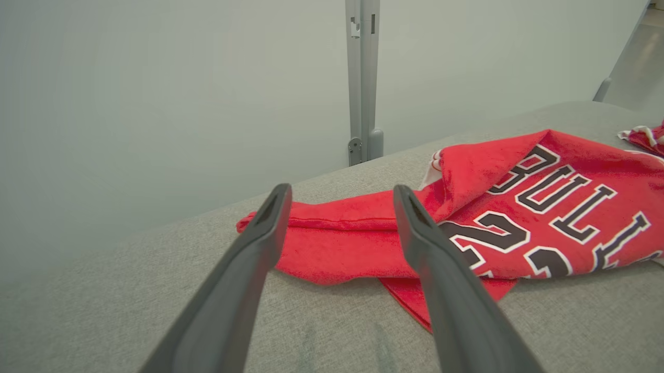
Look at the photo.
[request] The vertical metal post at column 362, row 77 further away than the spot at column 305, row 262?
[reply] Yes.
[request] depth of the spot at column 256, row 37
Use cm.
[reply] 43.9 cm.
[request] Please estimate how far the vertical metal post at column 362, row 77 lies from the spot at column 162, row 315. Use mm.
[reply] 546 mm.
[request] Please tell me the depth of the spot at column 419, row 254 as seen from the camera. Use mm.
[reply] 80 mm.
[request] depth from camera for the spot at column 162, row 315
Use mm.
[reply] 203 mm.
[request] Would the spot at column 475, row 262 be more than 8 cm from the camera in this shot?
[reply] Yes.
